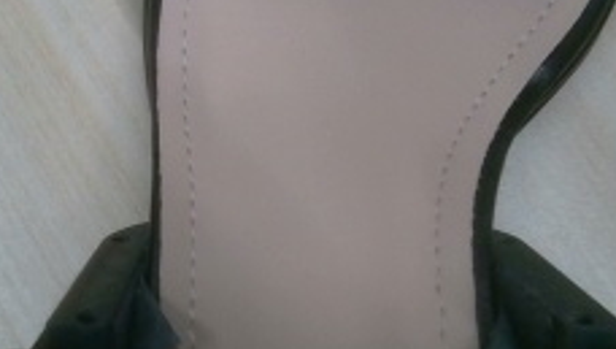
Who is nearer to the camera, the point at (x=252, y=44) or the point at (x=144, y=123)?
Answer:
point at (x=252, y=44)
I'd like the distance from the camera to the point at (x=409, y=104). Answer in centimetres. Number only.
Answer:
9.2
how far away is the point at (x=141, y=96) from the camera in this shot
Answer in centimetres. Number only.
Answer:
11.8
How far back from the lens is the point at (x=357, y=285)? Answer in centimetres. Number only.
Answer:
8.4
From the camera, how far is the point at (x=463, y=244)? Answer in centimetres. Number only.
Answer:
8.7
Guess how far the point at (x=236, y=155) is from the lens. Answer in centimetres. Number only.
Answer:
8.8
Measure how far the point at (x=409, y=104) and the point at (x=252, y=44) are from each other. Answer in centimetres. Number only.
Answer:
2.6
